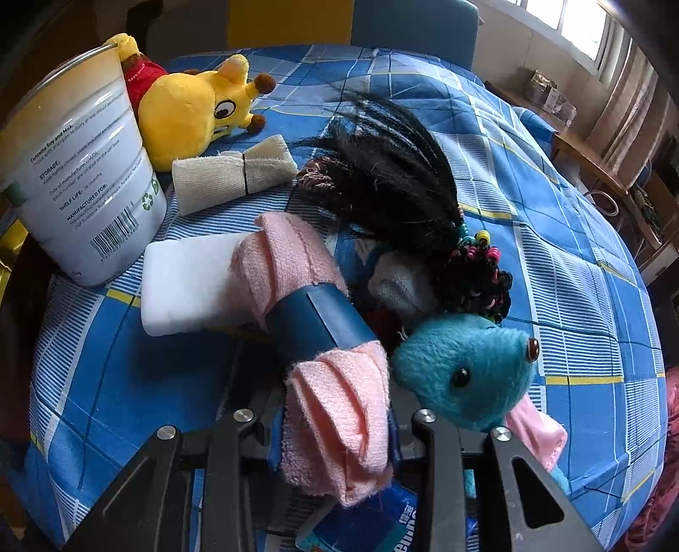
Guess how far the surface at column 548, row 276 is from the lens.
I'd say 183 mm.
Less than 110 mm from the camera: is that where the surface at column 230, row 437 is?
yes
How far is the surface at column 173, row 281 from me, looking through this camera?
Around 124 mm.
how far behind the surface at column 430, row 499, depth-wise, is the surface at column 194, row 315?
77 mm.
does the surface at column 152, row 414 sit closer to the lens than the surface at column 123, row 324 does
yes
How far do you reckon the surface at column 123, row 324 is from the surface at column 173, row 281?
The distance is about 67 mm.
